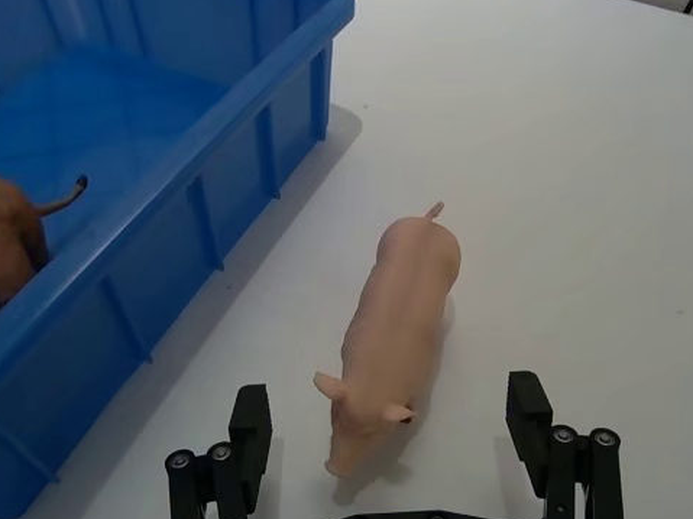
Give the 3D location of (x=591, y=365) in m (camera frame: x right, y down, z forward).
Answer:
(0.095, 0.041, 0.218)

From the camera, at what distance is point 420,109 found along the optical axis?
31.5cm

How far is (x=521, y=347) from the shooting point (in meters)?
0.22

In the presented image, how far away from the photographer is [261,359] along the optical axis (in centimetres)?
21.4

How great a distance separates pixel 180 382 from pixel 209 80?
17.8cm

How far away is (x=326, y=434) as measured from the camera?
0.648 ft

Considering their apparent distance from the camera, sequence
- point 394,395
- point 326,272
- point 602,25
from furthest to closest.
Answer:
point 602,25 → point 326,272 → point 394,395

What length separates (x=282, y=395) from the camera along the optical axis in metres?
0.20

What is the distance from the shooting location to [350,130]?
30.0 centimetres

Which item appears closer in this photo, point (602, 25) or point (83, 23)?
point (83, 23)

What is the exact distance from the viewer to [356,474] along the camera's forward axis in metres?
0.19

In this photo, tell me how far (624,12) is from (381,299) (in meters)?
0.35

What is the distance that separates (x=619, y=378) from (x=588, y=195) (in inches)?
3.99

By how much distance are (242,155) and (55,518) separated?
13.5cm

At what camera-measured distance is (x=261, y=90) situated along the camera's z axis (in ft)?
0.66

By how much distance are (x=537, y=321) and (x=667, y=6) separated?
0.33 metres

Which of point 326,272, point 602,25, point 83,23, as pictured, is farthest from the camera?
point 602,25

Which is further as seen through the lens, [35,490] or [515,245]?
[515,245]

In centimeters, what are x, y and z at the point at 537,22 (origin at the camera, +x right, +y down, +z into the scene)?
(13.2, -16.5, 38.5)

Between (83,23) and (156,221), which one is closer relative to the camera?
(156,221)

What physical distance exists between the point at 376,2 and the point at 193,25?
152 mm

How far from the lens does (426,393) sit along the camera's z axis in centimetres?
20.8

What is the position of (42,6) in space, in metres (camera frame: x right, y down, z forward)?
(-0.159, -0.133, 0.300)
